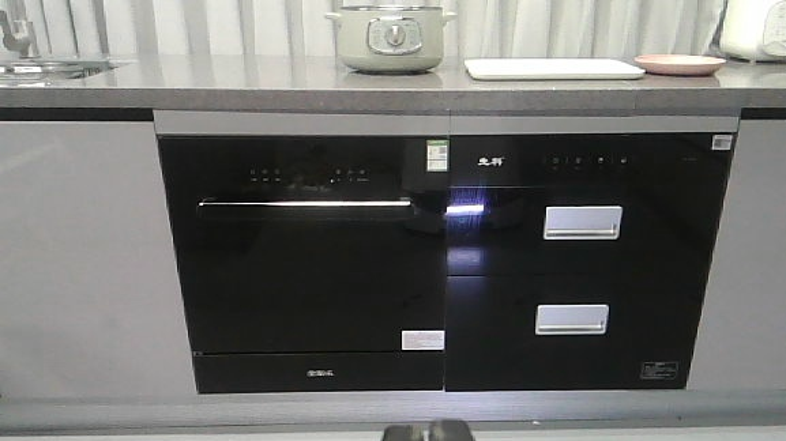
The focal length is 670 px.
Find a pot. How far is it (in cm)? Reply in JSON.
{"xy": [379, 37], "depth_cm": 145.1}
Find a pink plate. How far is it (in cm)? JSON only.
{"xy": [661, 64], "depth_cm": 150.0}
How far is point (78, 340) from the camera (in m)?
1.543
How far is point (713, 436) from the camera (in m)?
1.658
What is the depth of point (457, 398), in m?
1.648
